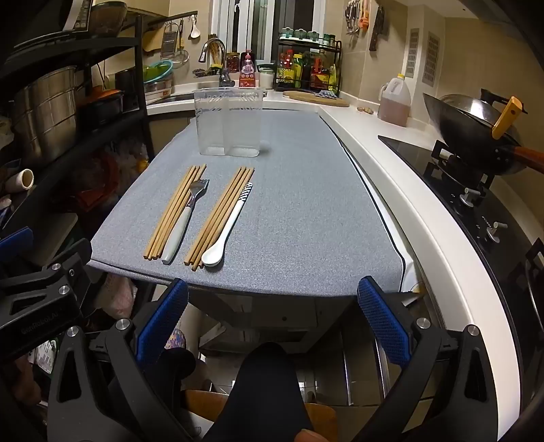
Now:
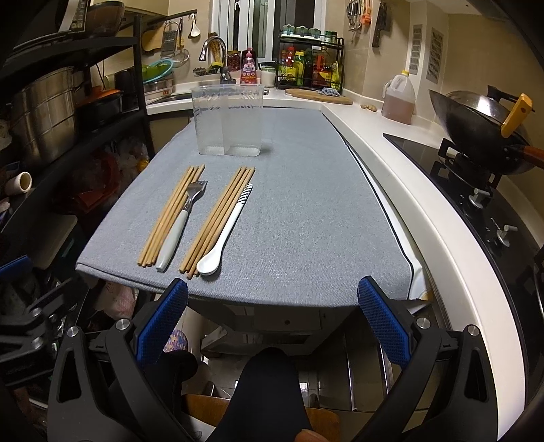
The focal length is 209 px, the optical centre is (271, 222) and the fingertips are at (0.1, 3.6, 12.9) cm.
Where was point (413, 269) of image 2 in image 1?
[404, 263]
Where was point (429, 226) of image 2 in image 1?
[422, 225]
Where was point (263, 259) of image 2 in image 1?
[263, 252]
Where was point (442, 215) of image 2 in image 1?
[434, 214]
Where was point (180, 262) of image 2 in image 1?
[185, 255]
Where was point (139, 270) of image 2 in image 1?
[145, 263]
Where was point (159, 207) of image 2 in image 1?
[163, 204]
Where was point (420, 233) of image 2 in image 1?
[413, 231]
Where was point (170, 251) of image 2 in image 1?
[174, 245]
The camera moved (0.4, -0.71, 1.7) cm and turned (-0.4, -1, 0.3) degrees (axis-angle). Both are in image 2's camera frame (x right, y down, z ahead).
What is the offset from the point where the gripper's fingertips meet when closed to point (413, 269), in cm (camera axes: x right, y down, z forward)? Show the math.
Match in image 1: (404, 263)
Lens distortion: too large to triangulate
Depth ~ 21.8 cm
Right of the camera ~ 18.1 cm
Down from the camera ~ 6.0 cm
From the fingertips = (right, down, depth) - fingertips = (18.1, 6.0, 21.8) - (0.1, 3.6, 12.9) = (18.0, 2.4, 8.9) cm
Between the fingers? no
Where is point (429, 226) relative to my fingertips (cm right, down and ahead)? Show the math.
Match in image 1: (422, 225)
Lens distortion: too large to triangulate
Depth ~ 20.8 cm
Right of the camera ~ 20.0 cm
Down from the camera ~ 0.5 cm
From the fingertips = (right, down, depth) - fingertips = (20.0, 0.5, 20.8) - (0.1, 3.6, 12.9) = (19.9, -3.1, 7.9) cm
Between the fingers? no
